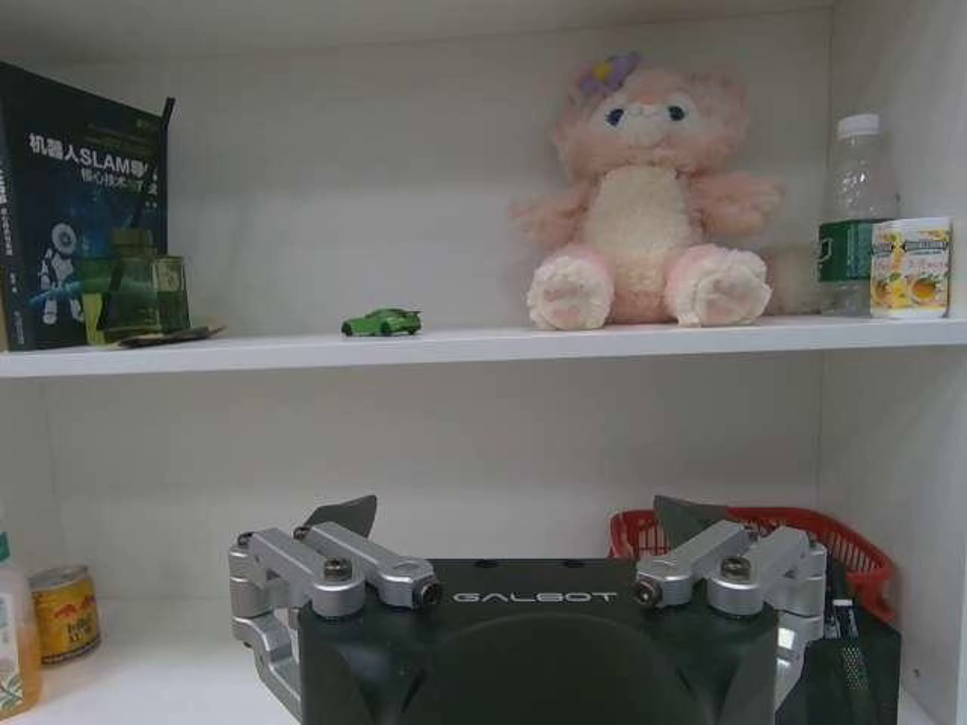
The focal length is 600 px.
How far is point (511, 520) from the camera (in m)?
0.729
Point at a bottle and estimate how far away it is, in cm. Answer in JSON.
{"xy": [861, 185], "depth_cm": 52.5}
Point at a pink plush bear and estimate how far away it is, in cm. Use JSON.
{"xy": [645, 136], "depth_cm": 54.9}
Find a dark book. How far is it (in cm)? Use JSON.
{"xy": [79, 150], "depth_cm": 59.3}
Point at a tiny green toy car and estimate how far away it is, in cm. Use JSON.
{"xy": [387, 320], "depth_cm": 52.9}
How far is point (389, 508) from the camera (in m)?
0.738
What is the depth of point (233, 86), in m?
0.682
